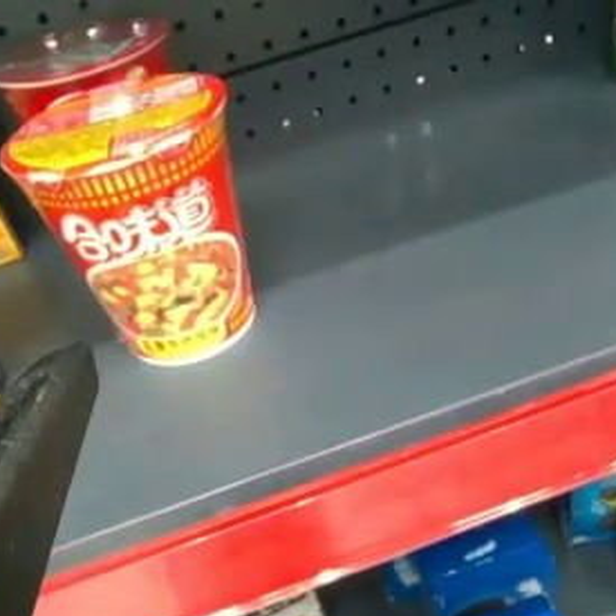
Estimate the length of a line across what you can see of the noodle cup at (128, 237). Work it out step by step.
Real size ≈ 12.0 cm
Edge pixels: (108, 84), (144, 359)
Apparent size = √((144 - 108)² + (359 - 84)²) = 277 px
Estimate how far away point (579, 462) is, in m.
0.299
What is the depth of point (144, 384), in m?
0.337
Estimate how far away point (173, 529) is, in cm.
27.6
